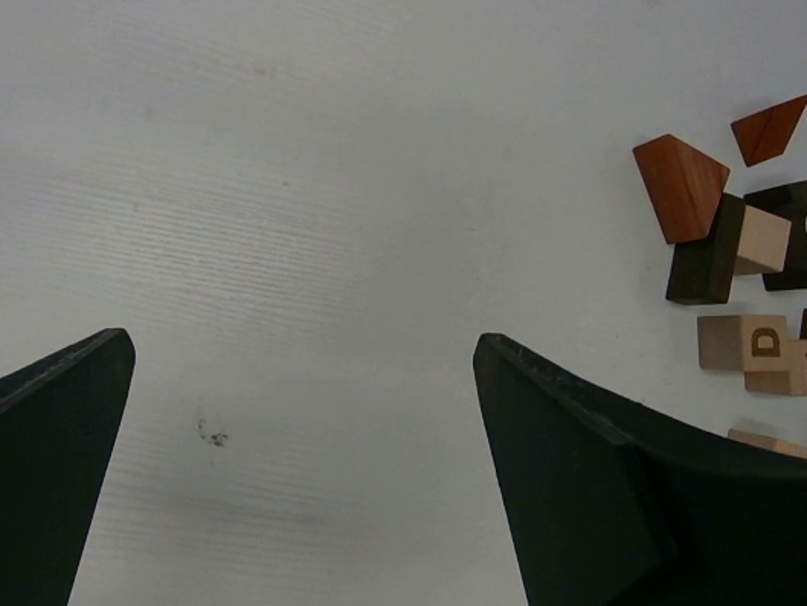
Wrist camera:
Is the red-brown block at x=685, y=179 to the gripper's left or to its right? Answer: Right, I think.
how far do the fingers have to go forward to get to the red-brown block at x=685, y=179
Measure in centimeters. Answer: 15.8 cm along the approach axis.
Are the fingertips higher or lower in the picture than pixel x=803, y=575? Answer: The fingertips are higher in the picture.
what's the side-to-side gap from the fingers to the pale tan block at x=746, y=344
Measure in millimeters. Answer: Roughly 227 mm to the right.
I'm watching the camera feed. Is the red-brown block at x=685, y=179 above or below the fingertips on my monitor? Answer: In the frame, the red-brown block at x=685, y=179 is above the fingertips.
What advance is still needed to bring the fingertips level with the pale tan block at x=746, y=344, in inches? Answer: Approx. 3.5 in.
